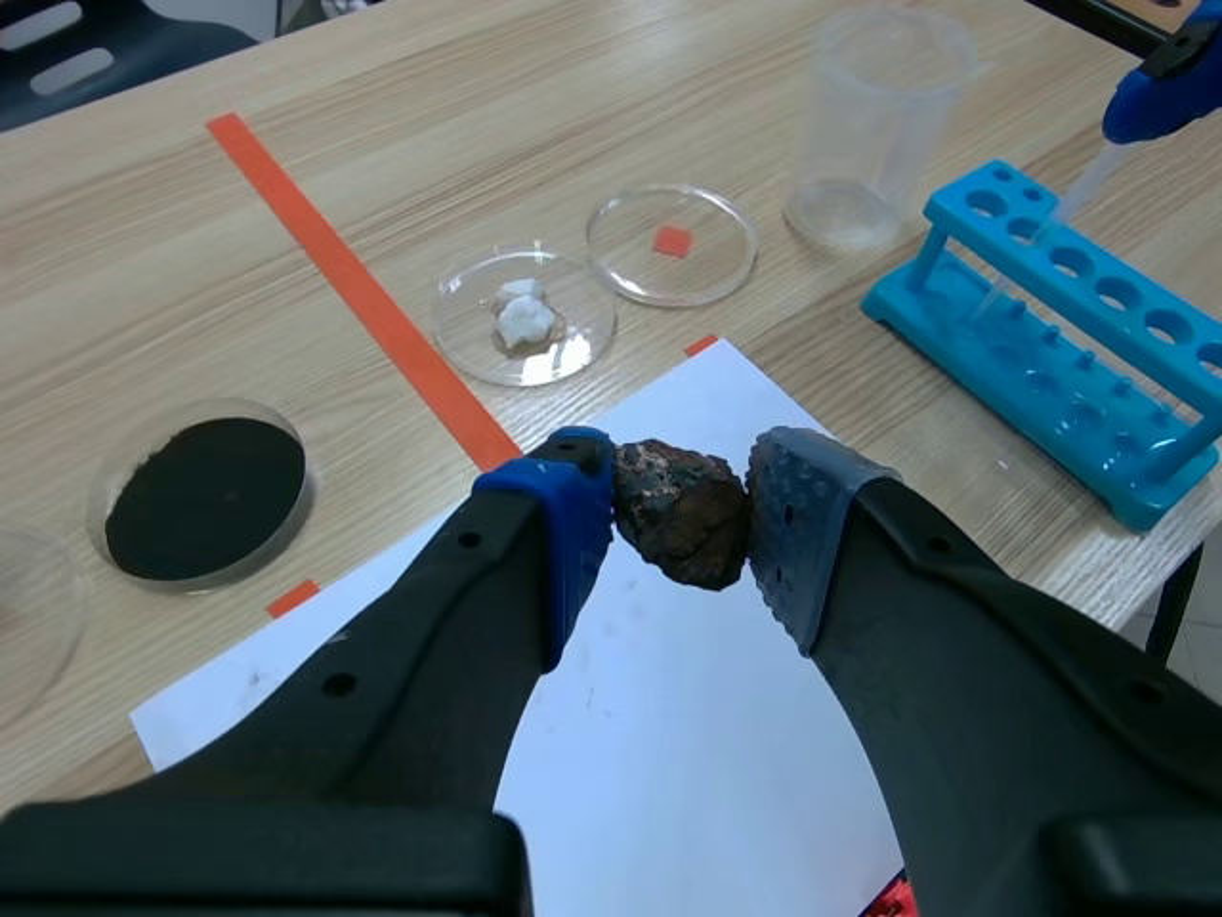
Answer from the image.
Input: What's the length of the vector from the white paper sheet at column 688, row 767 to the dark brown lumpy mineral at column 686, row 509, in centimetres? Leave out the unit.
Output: 16.2
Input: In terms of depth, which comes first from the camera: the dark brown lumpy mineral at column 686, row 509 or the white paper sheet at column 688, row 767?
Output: dark brown lumpy mineral
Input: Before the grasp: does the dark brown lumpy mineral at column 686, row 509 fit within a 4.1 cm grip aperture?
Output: yes
